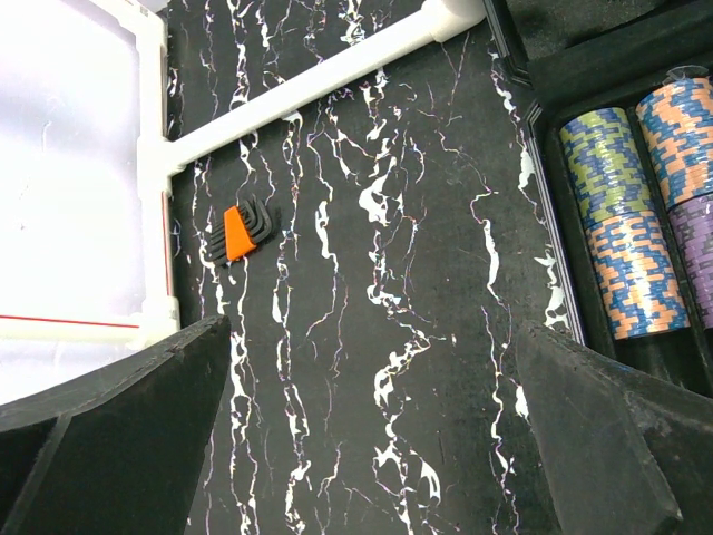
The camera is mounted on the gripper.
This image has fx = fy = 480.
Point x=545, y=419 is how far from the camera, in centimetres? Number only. 12.1
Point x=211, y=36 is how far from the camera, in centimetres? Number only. 55.9
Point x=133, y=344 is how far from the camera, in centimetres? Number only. 44.8
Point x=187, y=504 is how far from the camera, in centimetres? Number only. 12.2
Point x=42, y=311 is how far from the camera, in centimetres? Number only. 38.4
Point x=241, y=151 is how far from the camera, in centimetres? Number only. 49.7
